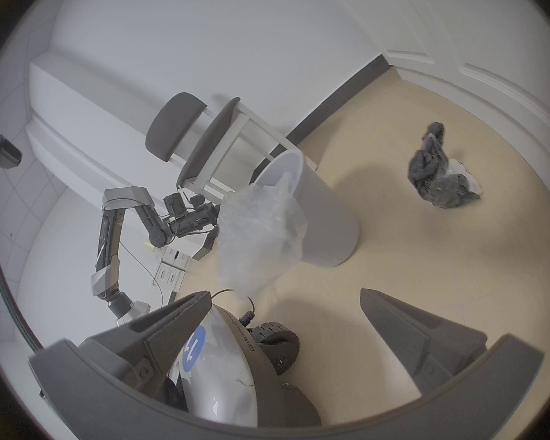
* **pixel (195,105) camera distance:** 69.6 cm
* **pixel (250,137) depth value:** 99.3 cm
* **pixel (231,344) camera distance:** 21.5 cm
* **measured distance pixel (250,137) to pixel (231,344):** 108.1 cm
